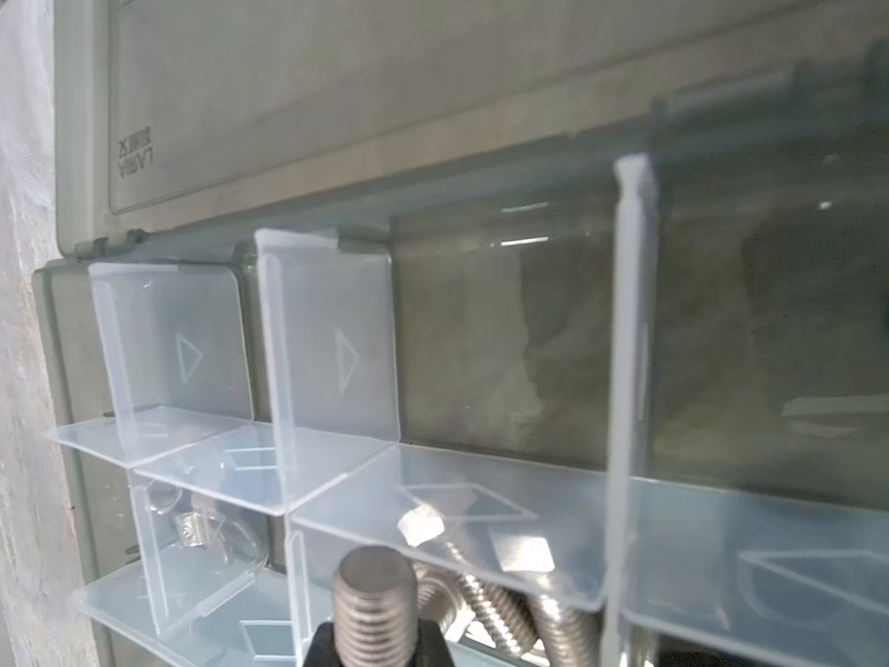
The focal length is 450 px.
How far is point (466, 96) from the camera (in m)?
0.120
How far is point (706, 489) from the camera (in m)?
0.108
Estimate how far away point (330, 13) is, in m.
0.138
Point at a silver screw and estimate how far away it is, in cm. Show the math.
Pixel: (383, 641)
Edges: (337, 654), (414, 653)
Span in pixels = sqrt((414 - 337)^2 + (654 - 653)^2) = 77 px
Physical span ≈ 1.3 cm
Distance = focal length * physical span / span in pixels = 450 * 1.3 / 77 = 7.6 cm
